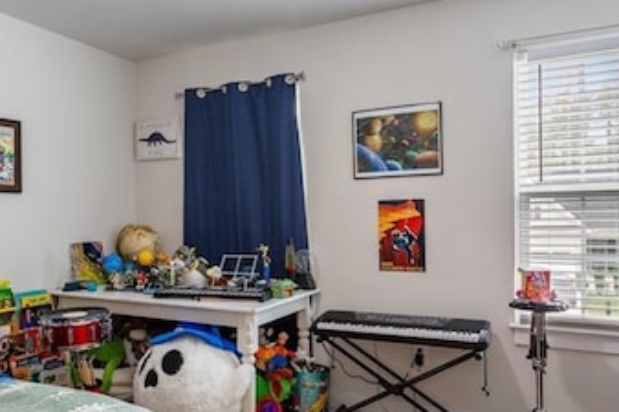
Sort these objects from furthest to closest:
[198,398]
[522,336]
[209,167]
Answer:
[209,167] > [522,336] > [198,398]

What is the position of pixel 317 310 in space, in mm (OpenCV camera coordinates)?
(32, 656, 3476)

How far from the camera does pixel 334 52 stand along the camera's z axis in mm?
3474

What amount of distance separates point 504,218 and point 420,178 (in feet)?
1.59

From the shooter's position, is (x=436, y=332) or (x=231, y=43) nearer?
(x=436, y=332)

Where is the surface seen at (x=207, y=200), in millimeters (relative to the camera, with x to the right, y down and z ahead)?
(-704, -37, 3665)

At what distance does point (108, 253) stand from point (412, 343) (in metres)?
2.13

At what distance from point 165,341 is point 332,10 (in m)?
2.09

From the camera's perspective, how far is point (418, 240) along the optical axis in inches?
128

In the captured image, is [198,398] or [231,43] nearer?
[198,398]

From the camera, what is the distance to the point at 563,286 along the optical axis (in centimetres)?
307

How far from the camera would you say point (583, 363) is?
117 inches

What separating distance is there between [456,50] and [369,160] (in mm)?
752

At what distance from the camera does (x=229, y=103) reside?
142 inches

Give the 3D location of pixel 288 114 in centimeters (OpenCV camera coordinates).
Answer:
(-15, -57, 346)

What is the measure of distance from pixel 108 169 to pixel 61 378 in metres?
1.45

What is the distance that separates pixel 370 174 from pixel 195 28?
4.67 ft

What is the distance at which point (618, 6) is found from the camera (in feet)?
9.60

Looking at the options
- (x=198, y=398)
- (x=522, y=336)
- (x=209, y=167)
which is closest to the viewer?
(x=198, y=398)

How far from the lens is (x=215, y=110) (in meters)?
3.66

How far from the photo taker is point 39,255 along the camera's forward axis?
3142mm

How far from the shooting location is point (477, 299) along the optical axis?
3.16 m
